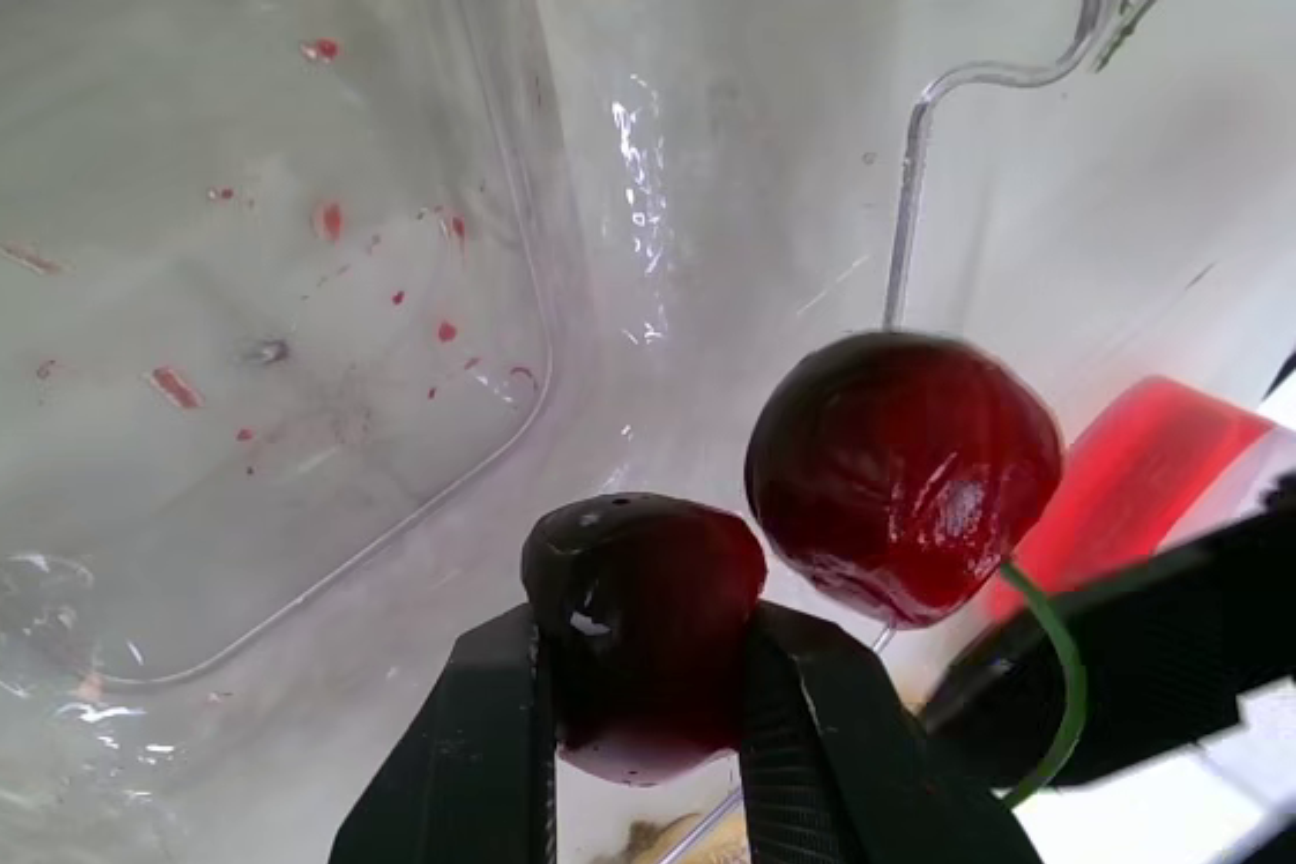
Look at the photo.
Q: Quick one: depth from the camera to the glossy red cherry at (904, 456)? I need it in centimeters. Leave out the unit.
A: 8.8
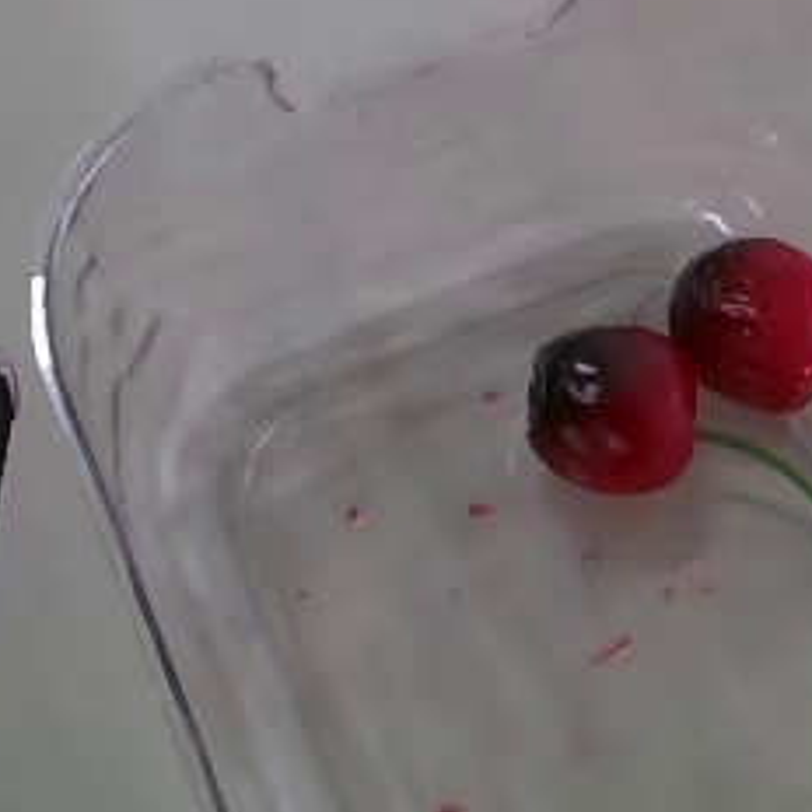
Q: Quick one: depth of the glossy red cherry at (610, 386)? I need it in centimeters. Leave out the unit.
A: 23.7
